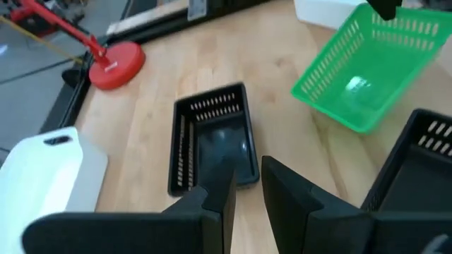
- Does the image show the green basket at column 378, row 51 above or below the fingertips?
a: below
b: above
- b: above
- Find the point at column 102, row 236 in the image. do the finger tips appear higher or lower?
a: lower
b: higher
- b: higher
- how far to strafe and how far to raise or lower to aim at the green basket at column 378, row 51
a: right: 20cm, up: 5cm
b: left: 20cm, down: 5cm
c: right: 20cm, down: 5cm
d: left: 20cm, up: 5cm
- a: right: 20cm, up: 5cm
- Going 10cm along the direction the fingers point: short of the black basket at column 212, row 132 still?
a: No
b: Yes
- b: Yes
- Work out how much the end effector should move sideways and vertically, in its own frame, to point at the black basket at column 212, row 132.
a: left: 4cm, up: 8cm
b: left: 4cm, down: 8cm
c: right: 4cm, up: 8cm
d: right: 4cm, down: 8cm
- b: left: 4cm, down: 8cm
